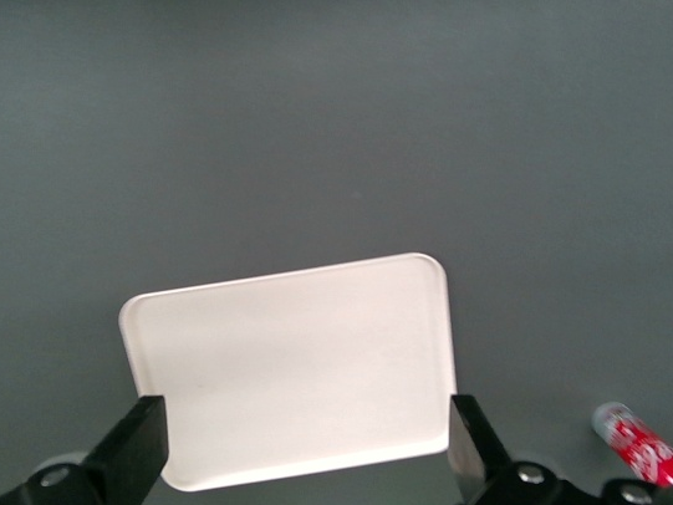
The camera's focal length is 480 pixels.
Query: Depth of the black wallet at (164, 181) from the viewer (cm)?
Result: This photo doesn't show any black wallet.
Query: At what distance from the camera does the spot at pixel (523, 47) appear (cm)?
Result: 52.5 cm
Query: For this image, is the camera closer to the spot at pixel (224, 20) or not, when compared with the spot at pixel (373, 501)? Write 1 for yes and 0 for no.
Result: 1
